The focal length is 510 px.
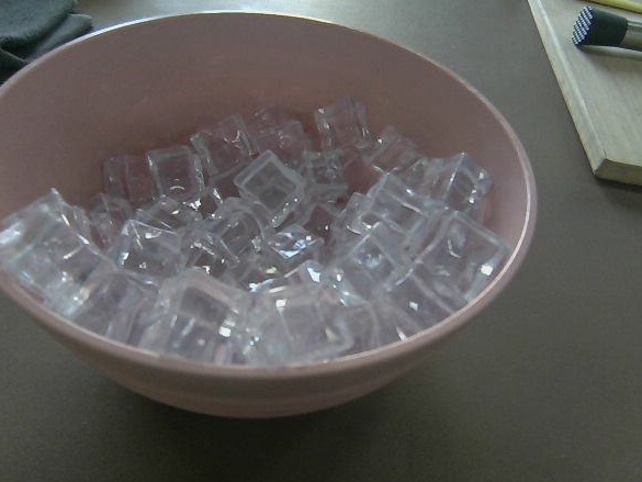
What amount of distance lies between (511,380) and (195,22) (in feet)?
0.74

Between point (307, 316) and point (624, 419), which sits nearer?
point (307, 316)

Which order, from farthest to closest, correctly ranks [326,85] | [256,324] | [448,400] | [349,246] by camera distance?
[326,85] → [448,400] → [349,246] → [256,324]

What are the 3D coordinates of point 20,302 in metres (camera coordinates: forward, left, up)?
(0.132, 0.078, -0.016)

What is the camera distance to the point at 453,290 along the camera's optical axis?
16.4cm

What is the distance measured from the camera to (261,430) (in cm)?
21.0

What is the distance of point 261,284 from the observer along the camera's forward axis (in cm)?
20.6

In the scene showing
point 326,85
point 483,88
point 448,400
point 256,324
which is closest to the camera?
point 256,324

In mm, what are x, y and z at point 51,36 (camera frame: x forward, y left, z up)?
(396, 211, 159)

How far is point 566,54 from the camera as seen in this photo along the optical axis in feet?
1.46

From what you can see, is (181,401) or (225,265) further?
(225,265)

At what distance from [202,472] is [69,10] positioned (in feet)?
1.31

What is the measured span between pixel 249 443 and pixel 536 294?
0.17 metres

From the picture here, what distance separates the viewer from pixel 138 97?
0.24 m

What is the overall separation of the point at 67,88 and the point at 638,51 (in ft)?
1.53

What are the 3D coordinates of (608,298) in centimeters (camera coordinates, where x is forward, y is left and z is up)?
(28.0, -15.7, -3.1)

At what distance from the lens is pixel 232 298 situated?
6.10 inches

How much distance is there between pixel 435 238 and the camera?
0.18 m

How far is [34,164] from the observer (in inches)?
7.80

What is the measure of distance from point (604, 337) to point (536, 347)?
0.130 feet

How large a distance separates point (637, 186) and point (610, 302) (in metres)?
0.12

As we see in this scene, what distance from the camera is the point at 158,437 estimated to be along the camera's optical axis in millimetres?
204

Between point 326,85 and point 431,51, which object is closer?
point 326,85
